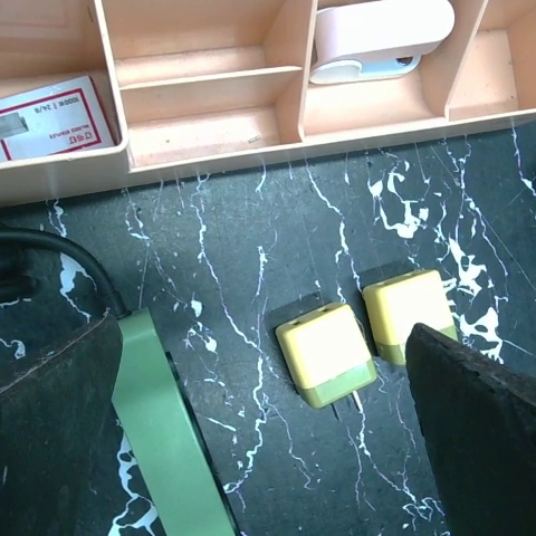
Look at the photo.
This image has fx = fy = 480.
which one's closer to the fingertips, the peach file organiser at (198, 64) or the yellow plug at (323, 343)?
the yellow plug
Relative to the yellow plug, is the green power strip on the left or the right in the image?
left
